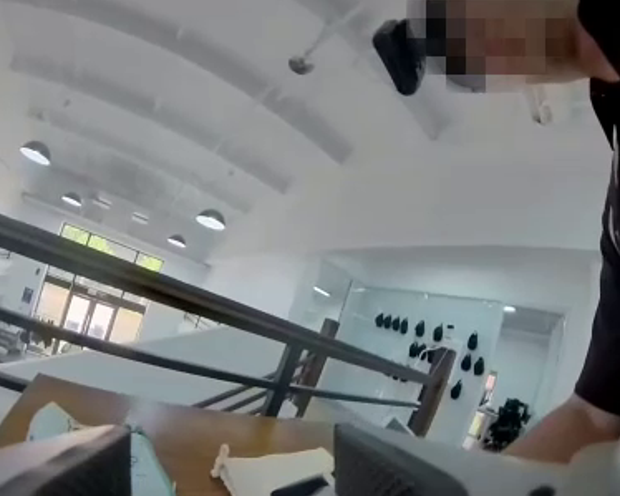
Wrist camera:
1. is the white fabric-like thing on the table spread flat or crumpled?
crumpled
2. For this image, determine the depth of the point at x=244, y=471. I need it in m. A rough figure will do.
0.3
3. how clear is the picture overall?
it's a bit soft and hazy, and the face at the top is pixelated.
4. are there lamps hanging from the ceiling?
yes, there are a few
